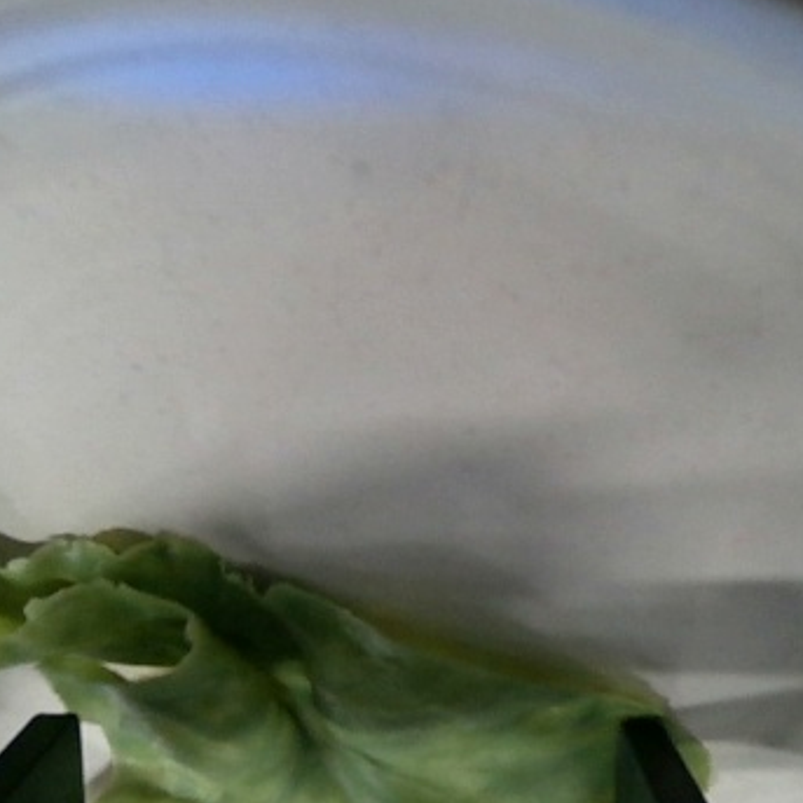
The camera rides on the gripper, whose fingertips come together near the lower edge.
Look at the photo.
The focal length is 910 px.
> From this vantage point, how far off is the pale plate seen at <469, 272>?
around 7.9 cm
> Q: fingertip offset to the green lettuce leaf seen at <305, 752> in gripper frame?
left: 0.6 cm, up: 1.2 cm, back: 2.0 cm
> For alignment with the pale plate seen at <469, 272>, how should the TCP move sideways and vertically in the tool frame?
right: 1.6 cm, up: 8.2 cm
